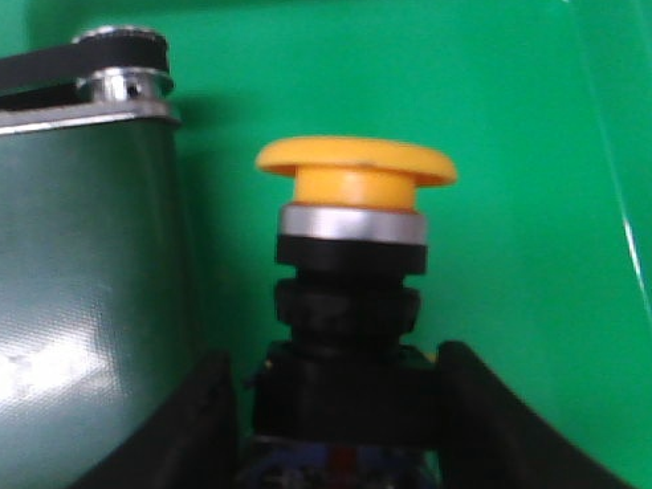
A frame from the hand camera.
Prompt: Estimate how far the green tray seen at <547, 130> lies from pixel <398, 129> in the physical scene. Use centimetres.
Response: 7.0 centimetres

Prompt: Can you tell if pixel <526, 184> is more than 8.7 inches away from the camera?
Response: Yep

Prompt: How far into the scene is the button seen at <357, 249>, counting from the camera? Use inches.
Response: 4.4 inches

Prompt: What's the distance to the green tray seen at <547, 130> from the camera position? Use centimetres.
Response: 29.2 centimetres

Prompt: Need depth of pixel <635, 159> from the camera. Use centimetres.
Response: 28.4 centimetres

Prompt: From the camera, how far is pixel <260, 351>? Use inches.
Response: 9.8 inches

